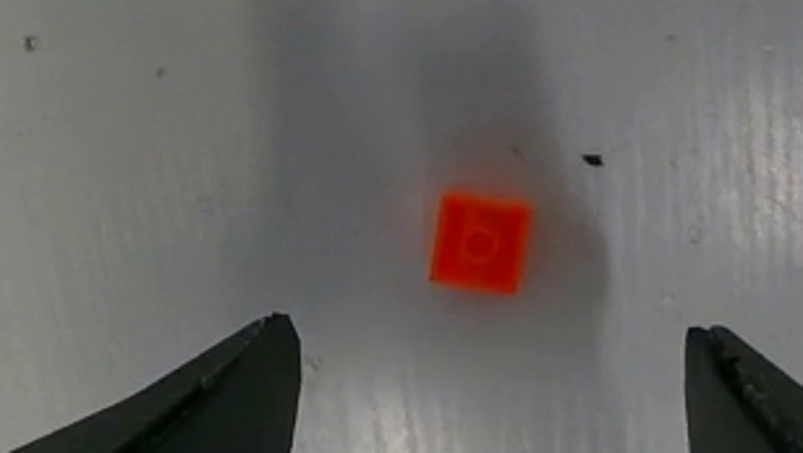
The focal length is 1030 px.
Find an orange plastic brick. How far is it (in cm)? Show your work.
Pixel: (477, 231)
Edge pixels: (474, 287), (488, 196)
Size in pixels = √((488 - 474)² + (287 - 196)²) = 92 px
Physical size ≈ 1.6 cm
Distance = focal length × physical size / size in pixels = 1030 × 1.6 / 92 = 17.9 cm
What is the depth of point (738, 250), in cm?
19.0
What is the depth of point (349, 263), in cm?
18.7
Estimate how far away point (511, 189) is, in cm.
18.6
